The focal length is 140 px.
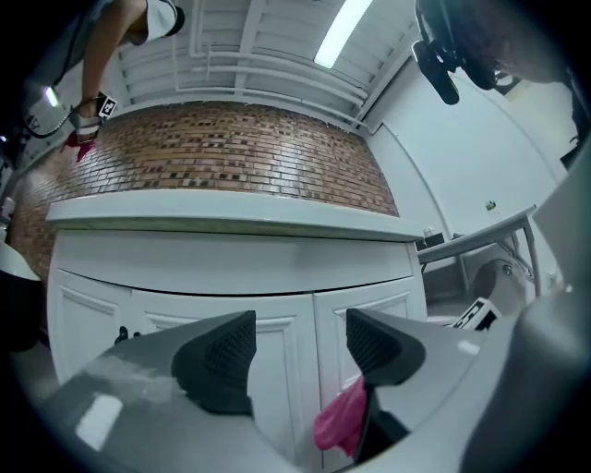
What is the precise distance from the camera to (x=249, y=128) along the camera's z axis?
3.099ft

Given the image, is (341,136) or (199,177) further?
(341,136)

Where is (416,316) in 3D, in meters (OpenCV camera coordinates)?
(0.306, 0.204, 0.264)

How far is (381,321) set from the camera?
0.060m

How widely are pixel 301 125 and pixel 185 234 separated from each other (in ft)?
4.904

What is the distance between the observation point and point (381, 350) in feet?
0.160

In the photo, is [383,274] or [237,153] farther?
[237,153]

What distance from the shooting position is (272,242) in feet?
0.739

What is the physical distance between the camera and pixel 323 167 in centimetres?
101.0

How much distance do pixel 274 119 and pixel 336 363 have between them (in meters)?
1.633

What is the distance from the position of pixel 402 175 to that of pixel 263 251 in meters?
1.500

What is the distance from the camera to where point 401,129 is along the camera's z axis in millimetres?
1038

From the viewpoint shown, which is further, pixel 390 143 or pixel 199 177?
pixel 390 143

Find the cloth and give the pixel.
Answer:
(339, 422)

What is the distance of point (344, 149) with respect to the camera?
122.3 centimetres

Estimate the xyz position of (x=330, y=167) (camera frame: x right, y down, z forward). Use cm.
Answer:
(26.0, -56.0, 103.6)

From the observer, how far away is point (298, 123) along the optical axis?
1169mm

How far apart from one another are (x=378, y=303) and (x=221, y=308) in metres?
0.277
